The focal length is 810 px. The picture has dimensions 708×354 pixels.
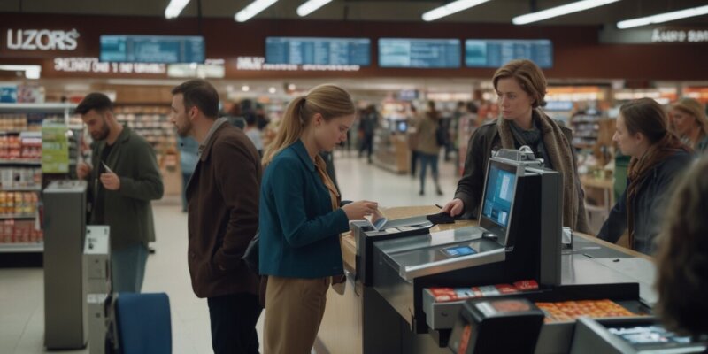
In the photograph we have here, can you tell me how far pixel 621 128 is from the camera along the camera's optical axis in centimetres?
362

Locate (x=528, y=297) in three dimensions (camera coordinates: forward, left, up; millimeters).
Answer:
(2332, -502, -347)

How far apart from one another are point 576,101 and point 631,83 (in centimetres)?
212

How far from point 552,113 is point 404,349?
50.8 feet

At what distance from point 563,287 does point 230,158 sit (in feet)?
4.74

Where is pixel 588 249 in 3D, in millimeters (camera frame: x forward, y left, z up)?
(3092, -894, -274)

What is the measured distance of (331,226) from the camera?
2.74m

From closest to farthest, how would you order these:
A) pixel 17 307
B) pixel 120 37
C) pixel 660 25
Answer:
pixel 17 307
pixel 120 37
pixel 660 25

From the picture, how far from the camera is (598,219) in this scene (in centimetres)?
873

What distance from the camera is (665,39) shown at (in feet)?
42.6

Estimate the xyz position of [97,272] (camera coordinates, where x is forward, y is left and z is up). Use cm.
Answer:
(298, 94, -35)

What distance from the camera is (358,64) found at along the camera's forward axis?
12.7 meters

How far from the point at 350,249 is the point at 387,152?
16893 millimetres

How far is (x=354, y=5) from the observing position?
15.1 meters

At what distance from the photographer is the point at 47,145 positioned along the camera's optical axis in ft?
19.1

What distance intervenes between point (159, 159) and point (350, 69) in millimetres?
3837

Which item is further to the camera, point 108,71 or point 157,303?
point 108,71

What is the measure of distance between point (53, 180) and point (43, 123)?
1807 millimetres

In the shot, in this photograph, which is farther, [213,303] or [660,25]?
[660,25]

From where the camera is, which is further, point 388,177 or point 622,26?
point 388,177

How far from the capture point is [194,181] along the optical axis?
11.1 feet

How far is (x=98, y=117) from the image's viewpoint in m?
4.62

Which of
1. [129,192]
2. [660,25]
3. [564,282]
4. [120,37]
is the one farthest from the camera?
[660,25]
